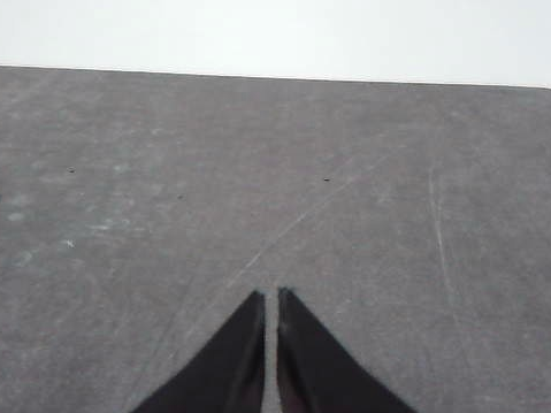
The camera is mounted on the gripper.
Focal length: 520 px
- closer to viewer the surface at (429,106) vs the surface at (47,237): The surface at (47,237).
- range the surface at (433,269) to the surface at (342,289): 7.1 cm.
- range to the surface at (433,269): 36.7 cm.
